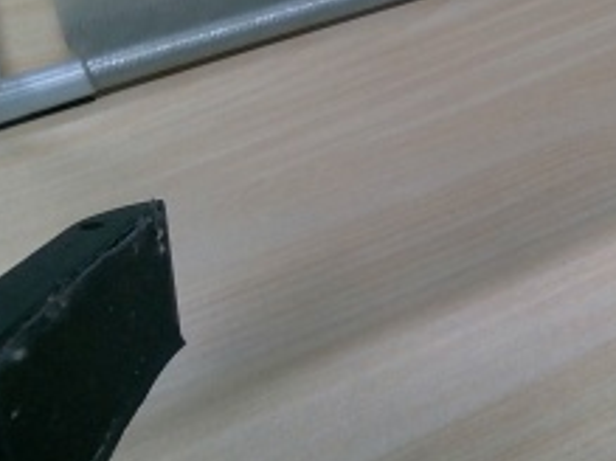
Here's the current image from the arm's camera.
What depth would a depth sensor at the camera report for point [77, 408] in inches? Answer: roughly 3.0 in
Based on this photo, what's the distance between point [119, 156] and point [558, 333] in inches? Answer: roughly 5.1 in
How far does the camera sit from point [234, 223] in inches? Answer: roughly 6.7 in
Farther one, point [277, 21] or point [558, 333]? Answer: point [277, 21]
